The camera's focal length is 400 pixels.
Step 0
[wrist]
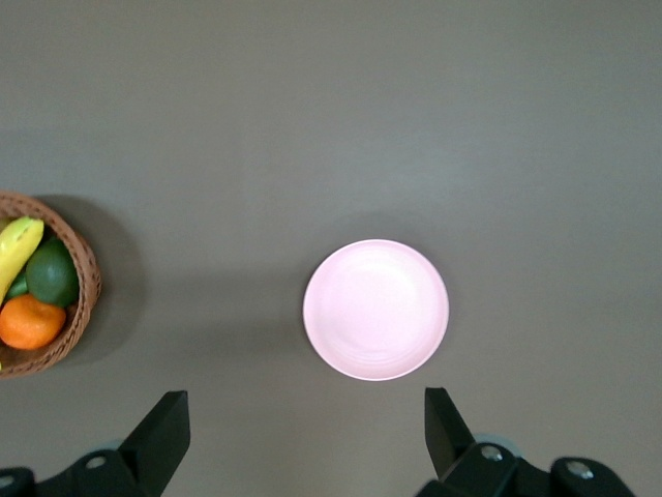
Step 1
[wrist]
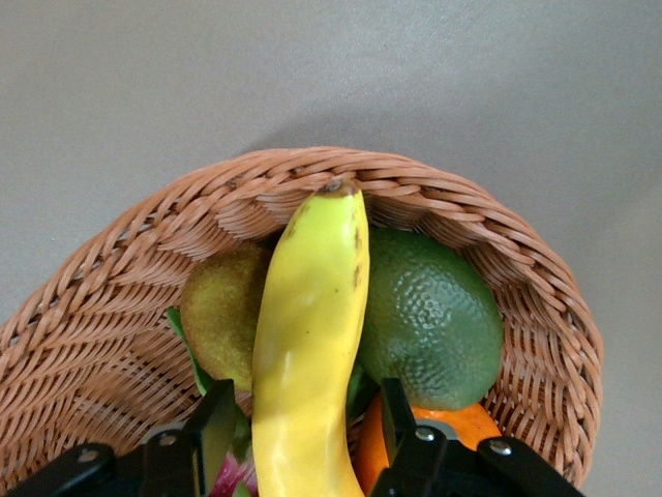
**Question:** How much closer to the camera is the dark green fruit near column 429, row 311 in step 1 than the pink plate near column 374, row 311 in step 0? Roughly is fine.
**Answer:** 414 mm

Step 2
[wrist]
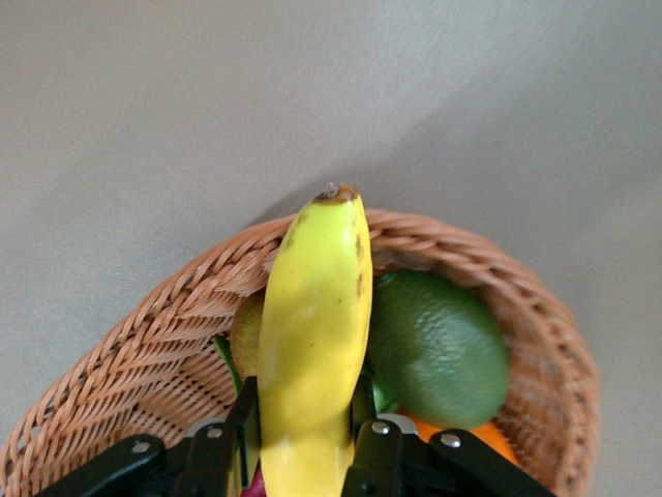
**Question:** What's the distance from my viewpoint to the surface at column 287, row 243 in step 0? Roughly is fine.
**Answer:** 564 mm

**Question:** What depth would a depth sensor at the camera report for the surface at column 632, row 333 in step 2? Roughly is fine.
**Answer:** 252 mm

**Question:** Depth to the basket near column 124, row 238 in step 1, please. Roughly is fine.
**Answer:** 148 mm

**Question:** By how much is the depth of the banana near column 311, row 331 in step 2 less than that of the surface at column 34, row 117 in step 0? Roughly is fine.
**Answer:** 425 mm

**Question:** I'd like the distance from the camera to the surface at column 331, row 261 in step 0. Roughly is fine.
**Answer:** 547 mm

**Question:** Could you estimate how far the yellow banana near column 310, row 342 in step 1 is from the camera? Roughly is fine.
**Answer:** 131 mm

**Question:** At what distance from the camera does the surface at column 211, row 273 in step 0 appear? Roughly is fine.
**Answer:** 570 mm

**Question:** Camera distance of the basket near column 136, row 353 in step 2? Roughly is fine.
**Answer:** 188 mm

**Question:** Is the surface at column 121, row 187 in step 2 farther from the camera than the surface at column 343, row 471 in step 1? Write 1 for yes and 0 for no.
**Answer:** 1

